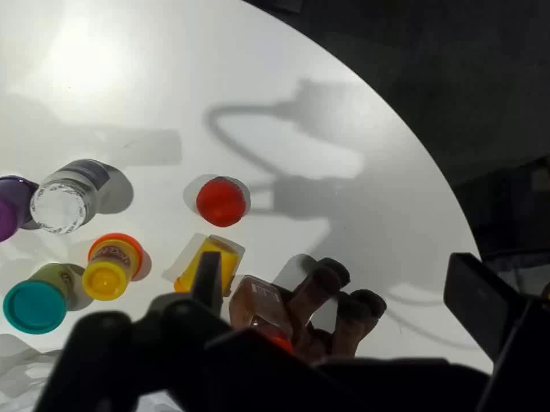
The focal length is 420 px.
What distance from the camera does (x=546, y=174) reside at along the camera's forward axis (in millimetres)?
1358

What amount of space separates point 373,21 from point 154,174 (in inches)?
38.27

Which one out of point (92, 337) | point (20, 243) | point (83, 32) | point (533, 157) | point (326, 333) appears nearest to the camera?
point (92, 337)

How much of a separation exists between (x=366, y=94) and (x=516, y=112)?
1.10 metres

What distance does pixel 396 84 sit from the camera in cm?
121.7

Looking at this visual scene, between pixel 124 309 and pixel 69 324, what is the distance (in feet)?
0.19

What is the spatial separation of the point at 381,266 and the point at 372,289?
0.090 feet

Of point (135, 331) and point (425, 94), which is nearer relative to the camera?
point (135, 331)

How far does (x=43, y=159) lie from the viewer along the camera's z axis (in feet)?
1.22

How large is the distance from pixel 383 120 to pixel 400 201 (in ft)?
0.28

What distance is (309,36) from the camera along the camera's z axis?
1.14 m

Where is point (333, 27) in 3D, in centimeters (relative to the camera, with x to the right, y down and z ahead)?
(15.7, -48.1, 113.9)

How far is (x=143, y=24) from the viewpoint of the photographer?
0.35 m

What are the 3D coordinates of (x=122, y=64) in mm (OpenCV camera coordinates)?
(-132, -122, 359)

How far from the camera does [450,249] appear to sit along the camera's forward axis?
1.518 feet

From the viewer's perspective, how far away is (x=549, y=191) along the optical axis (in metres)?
1.38

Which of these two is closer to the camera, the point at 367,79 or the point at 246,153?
the point at 246,153

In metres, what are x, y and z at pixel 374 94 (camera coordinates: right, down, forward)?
(0.093, -0.105, 0.400)

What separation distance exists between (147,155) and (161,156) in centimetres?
1.3

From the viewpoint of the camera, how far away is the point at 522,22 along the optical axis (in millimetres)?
1217

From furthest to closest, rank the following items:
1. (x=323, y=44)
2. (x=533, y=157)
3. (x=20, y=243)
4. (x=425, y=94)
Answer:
(x=533, y=157) → (x=425, y=94) → (x=323, y=44) → (x=20, y=243)

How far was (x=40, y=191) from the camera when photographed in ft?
0.98
